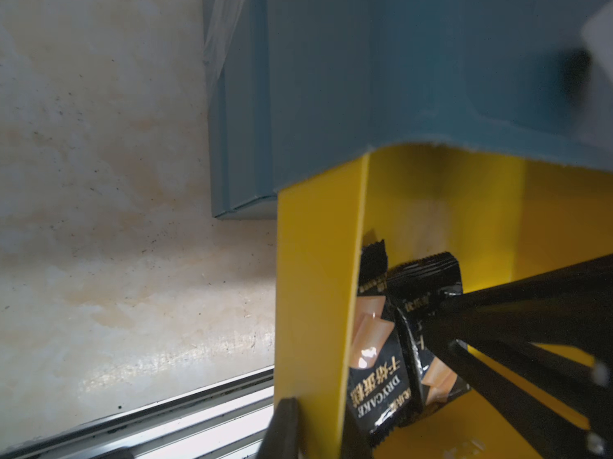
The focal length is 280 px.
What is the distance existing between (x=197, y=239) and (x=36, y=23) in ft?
0.574

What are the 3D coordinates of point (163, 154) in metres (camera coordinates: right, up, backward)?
(-0.119, 0.058, -0.229)

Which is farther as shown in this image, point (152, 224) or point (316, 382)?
point (152, 224)

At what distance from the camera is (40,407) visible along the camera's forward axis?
7.41 inches

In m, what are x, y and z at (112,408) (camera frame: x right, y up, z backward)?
(-0.154, -0.133, -0.209)

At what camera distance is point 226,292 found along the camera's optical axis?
25.2cm

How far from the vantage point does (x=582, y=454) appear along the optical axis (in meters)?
0.084

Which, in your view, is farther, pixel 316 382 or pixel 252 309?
pixel 252 309

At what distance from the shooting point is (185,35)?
0.239 metres

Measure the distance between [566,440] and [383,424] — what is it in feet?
0.203

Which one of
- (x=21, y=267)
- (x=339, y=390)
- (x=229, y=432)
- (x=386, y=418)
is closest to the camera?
(x=339, y=390)

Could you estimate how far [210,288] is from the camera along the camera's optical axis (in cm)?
24.6

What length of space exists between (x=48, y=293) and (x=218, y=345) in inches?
5.19

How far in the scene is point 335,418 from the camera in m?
0.066

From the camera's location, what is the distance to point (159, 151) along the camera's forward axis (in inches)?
8.97

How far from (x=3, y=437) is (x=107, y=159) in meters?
0.196

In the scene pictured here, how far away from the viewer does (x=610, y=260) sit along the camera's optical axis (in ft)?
0.318

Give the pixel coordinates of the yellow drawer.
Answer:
(318, 288)
